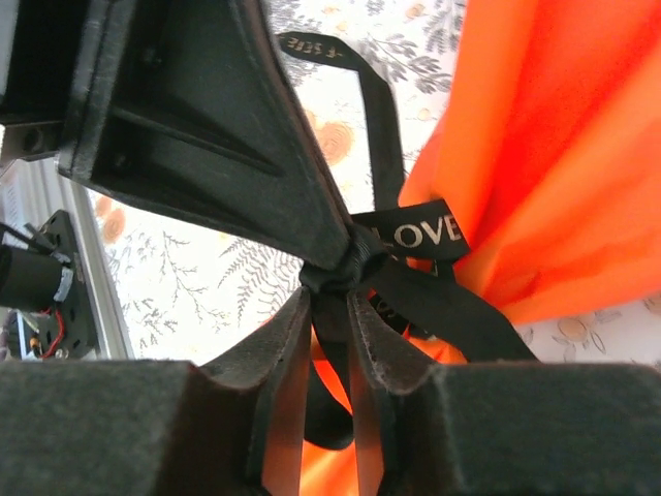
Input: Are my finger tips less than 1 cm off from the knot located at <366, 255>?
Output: No
